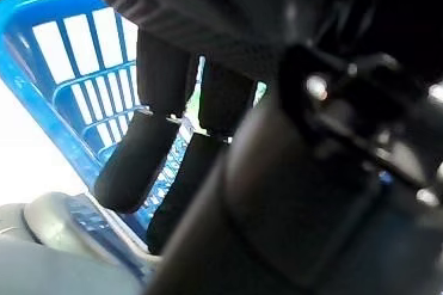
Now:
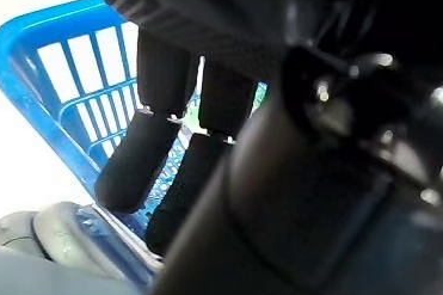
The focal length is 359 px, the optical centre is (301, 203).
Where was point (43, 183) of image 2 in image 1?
[27, 182]
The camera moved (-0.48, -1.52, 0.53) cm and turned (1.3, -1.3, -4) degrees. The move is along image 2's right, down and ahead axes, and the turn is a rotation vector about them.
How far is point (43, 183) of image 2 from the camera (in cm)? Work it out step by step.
Match in image 1: (27, 182)
Lens distortion: small
With the camera's turn undone = (27, 182) rotated by (-1.3, 1.3, 4) degrees = (42, 172)
Shift in y = 172 − 183 = -11 px
Pixels from centre = 172 − 203 = -31 px
Depth = (focal length × move down − pixels from centre × move ahead) / shift = (359 × (-1.52) − (-31) × 0.53) / (-11) = (-545.68 − (-16.43)) / (-11) = -529.25 / (-11) = 48.1 cm
